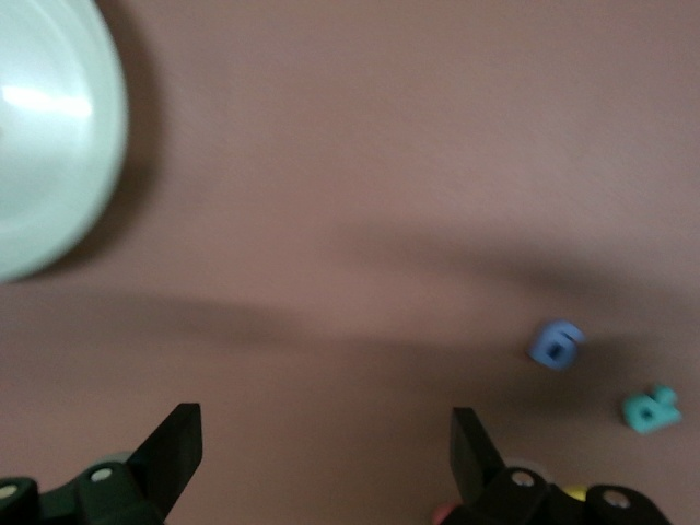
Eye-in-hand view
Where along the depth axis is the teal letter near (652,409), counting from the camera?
Roughly 300 mm from the viewpoint.
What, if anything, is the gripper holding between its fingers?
The gripper is not holding anything between its fingers.
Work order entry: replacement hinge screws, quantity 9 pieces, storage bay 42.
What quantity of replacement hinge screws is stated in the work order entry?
9 pieces
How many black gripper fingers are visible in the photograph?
Two black gripper fingers are visible.
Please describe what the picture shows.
The picture shows a pinkish-brown surface with part of a pale green, round, plate-like object at the upper left, small blue and teal pieces at the right, and black gripper parts along the bottom edge.
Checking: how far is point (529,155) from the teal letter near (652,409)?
Around 203 mm, point to point.
